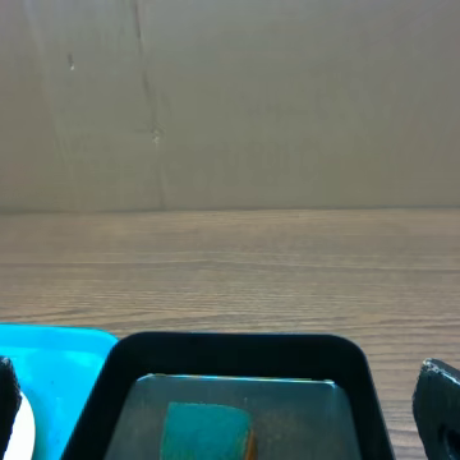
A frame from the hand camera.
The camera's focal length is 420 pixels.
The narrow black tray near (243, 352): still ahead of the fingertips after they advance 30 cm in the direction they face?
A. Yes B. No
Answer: B
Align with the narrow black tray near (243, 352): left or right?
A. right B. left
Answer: A
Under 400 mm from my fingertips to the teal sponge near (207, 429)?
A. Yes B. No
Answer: A
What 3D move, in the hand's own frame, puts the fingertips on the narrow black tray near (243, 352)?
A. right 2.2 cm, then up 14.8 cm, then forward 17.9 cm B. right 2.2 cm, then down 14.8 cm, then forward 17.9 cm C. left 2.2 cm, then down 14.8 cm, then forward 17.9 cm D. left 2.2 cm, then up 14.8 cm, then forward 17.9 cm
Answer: B
